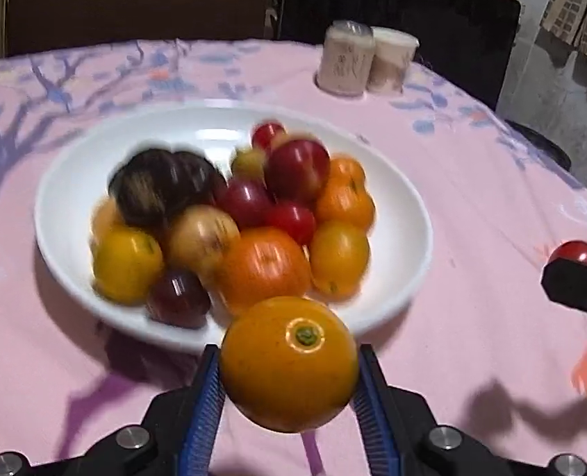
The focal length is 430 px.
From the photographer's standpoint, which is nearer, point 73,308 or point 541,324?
point 73,308

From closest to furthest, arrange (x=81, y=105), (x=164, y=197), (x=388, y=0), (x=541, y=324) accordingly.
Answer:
1. (x=164, y=197)
2. (x=541, y=324)
3. (x=81, y=105)
4. (x=388, y=0)

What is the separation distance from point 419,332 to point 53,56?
0.591 meters

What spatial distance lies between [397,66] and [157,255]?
457 mm

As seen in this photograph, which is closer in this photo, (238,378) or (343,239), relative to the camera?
(238,378)

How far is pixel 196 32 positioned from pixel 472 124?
1.018 meters

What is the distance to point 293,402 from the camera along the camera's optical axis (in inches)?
3.76

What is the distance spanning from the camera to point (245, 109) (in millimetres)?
367

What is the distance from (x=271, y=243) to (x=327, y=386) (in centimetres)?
11.8

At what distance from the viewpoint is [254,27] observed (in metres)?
1.276

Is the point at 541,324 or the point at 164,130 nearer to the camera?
the point at 541,324

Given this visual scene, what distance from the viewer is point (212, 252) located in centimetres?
21.5

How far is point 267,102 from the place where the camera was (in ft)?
1.552

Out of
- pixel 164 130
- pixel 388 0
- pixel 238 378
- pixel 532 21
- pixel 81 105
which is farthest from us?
pixel 532 21

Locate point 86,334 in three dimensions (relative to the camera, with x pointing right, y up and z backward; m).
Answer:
(-0.110, -0.051, -0.205)

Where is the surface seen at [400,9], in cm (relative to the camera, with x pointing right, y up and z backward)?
(36.9, 78.9, -128.8)

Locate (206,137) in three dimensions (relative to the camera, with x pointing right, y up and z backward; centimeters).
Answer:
(-7.4, 8.7, -35.6)

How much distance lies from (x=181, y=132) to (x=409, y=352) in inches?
9.91

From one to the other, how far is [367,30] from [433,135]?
0.545 feet

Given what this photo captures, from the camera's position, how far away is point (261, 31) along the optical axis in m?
1.291

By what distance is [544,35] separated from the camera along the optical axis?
55.25 inches

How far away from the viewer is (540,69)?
4.815 feet

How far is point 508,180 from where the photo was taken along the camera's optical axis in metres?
0.414
